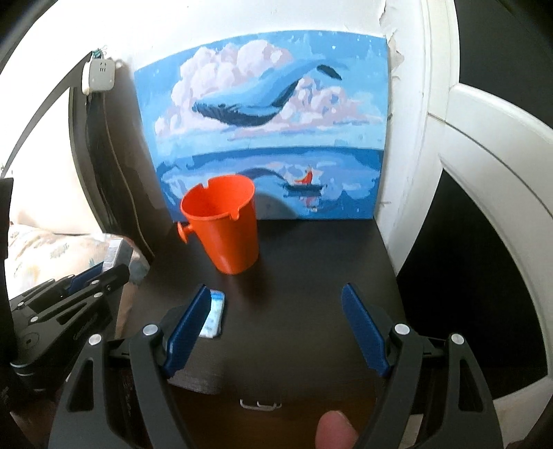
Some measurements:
* **the spot at (248, 98) behind the spot at (179, 355) (depth):** 0.252 m
* **the dark tabletop at pixel (304, 276) ↔ the spot at (242, 347) distance:** 0.162 m
